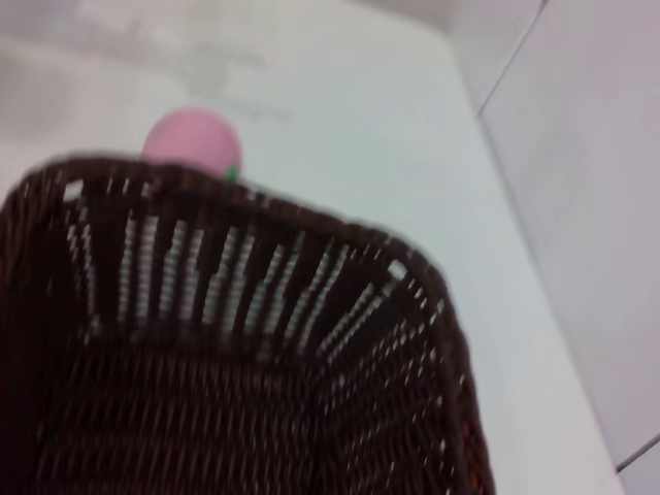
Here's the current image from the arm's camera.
[request] How far off is the basket at column 238, row 341 from whoever took this picture? (Unit: inches)
[reply] 15.3 inches.
[request] Estimate how far from the lens point column 228, row 366 is. (Unit: inches)
[reply] 14.8 inches.
[request] Work out how far point column 150, row 300 is from the camera's viewpoint. (Unit: inches)
[reply] 14.4 inches.
[request] Distance of point column 225, row 384 from the lens? (Unit: inches)
[reply] 14.4 inches.
[request] what depth is point column 207, row 465 at
(Unit: inches)
[reply] 13.0 inches.
[request] Estimate how far from the lens point column 195, row 403 is. (Unit: inches)
[reply] 13.8 inches.
[request] I'd like to know the distance between point column 144, row 330 and the basket at column 238, row 341. (Unit: inches)
[reply] 2.2 inches.
[request] In the actual world, point column 225, row 384 is how far from point column 195, row 403? (Unit: inches)
[reply] 0.9 inches.
